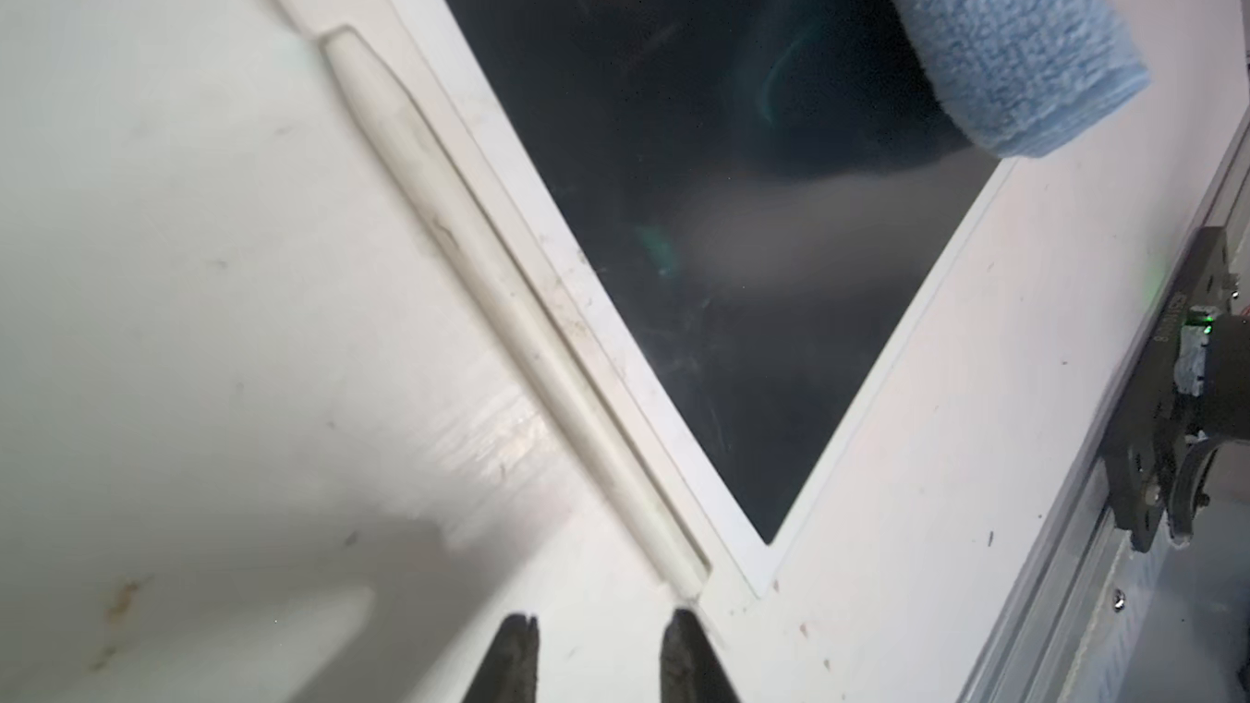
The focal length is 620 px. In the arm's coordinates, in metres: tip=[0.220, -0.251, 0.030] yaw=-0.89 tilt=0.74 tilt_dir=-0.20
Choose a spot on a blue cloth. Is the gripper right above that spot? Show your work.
Blue cloth: pixel (1016, 30)
Spot straight below the gripper: (533, 583)
Error right in the picture ≈ 0.108 m
Error up in the picture ≈ 0.104 m
Picture right, in the arm's axes = (cos(yaw), sin(yaw)) = (cos(-0.89), sin(-0.89)) = (0.629, -0.777)
Picture up, in the arm's axes = (-sin(yaw), cos(yaw)) = (0.777, 0.629)
Move = error right × picture right + error up × picture up = 0.108 × (0.629, -0.777) + 0.104 × (0.777, 0.629) = (0.149, -0.019) m
New position = tip + move = (0.220, -0.251) + (0.149, -0.019) = (0.369, -0.270) m
Distance to move = √(0.149² + (-0.019)²) = 0.150 m
Lined up (within 0.02 m)? 0.150 ≥ 0.02, so no
